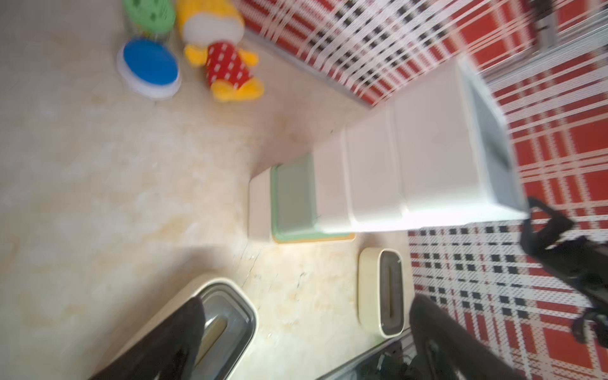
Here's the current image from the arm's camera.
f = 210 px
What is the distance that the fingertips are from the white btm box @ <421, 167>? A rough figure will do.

About 14 centimeters.

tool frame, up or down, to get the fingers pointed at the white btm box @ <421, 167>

Up.

